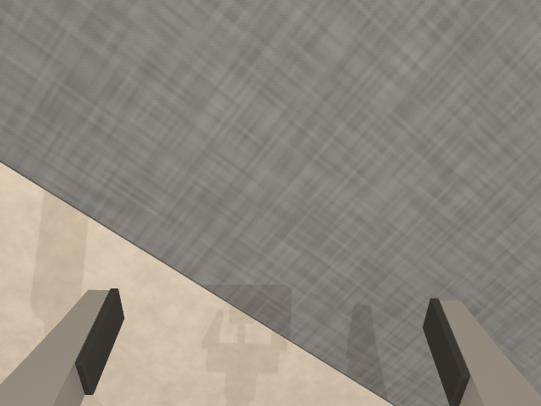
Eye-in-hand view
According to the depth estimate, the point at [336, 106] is 20 centimetres from the camera.
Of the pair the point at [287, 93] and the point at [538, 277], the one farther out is the point at [538, 277].
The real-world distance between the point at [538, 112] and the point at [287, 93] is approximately 11 centimetres.
